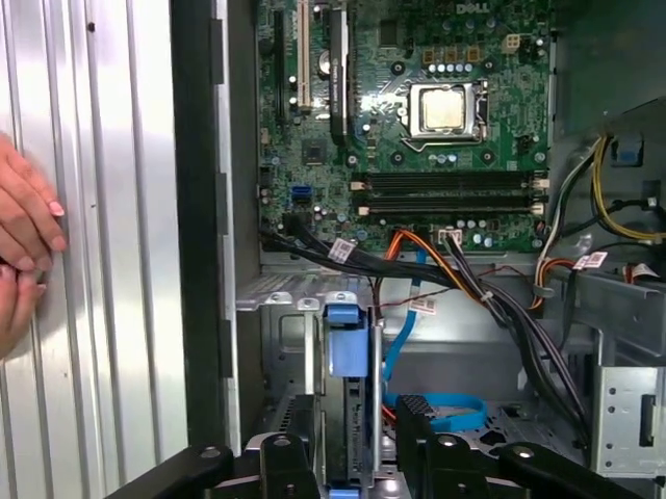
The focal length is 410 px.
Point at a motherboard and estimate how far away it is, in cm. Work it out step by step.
Location: (406, 108)
Edges: (260, 126), (547, 126)
Size in pixels = 547 - 260 = 287 px
Real size ~ 24.4 cm
Depth = focal length * real size / size in pixels = 410 * 24.4 / 287 = 34.9 cm
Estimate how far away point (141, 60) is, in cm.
38.2
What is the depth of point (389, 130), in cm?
35.3
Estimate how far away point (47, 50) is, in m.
0.387
